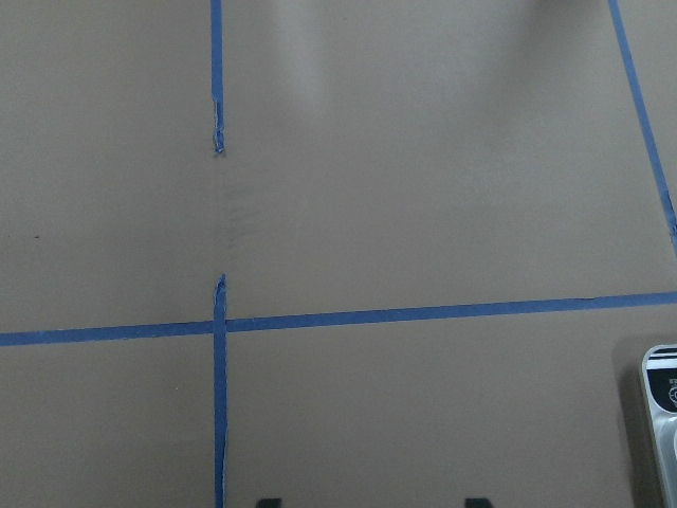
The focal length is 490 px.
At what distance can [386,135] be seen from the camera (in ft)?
1.450

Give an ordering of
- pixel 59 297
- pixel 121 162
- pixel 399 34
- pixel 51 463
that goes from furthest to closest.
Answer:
pixel 399 34, pixel 121 162, pixel 59 297, pixel 51 463

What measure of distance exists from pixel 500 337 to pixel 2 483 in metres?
0.389

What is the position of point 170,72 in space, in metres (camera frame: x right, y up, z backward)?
(-0.152, 0.166, -0.443)

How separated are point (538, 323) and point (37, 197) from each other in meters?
0.427

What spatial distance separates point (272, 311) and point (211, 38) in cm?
26.1

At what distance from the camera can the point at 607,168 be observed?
1.473ft

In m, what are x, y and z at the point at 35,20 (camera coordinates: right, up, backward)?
(-0.278, 0.216, -0.447)

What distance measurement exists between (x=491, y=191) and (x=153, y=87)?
31.4 centimetres

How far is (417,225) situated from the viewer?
0.422 meters

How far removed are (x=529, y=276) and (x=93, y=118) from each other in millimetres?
399

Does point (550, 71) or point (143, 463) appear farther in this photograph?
point (550, 71)

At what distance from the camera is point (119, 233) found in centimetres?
40.2

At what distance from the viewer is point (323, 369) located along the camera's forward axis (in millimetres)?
386

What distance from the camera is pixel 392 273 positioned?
1.345 ft

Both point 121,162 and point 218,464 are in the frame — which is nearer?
point 218,464

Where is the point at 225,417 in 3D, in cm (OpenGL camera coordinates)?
(-8.6, -12.1, -37.2)

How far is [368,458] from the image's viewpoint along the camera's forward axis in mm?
372

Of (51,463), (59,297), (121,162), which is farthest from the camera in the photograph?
(121,162)

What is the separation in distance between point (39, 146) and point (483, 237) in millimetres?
387

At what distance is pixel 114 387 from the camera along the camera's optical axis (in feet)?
1.219

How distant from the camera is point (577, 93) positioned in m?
0.467

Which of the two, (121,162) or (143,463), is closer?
(143,463)
